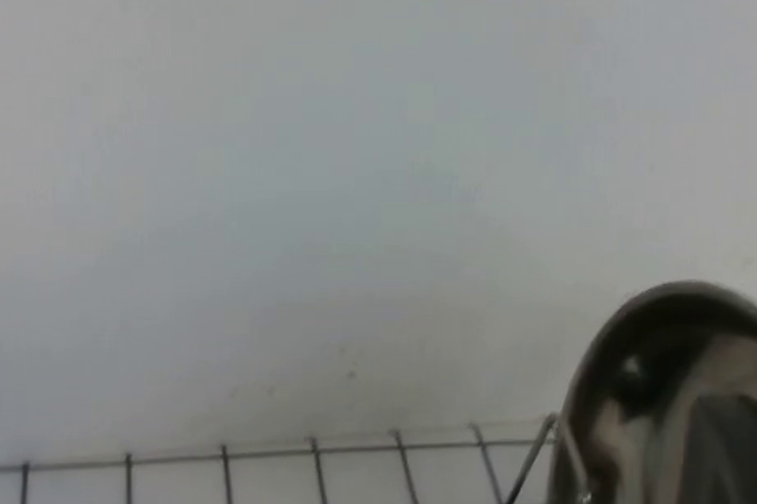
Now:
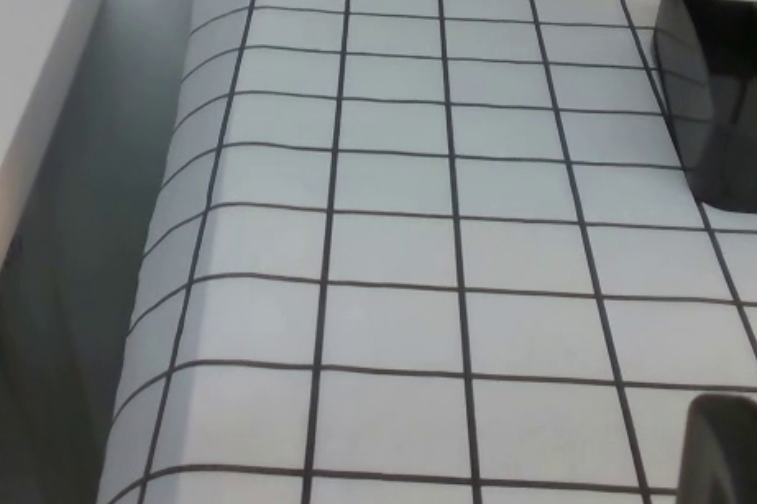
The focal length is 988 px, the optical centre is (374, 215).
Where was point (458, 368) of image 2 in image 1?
out of view
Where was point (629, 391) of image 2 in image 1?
out of view
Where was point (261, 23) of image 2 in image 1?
out of view
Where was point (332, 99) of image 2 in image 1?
out of view
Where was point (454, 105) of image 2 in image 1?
out of view
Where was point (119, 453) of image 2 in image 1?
out of view
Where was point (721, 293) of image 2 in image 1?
out of view
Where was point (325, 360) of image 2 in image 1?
out of view
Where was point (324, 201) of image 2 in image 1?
out of view
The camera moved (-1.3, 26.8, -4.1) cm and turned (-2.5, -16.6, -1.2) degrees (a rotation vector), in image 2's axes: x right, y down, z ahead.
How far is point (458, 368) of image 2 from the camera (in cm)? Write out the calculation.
In image 1: out of view, so can't triangulate
Estimated depth ≈ 33.1 cm
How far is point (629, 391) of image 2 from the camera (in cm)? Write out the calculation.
In image 1: out of view, so can't triangulate
Estimated depth ≈ 32.5 cm
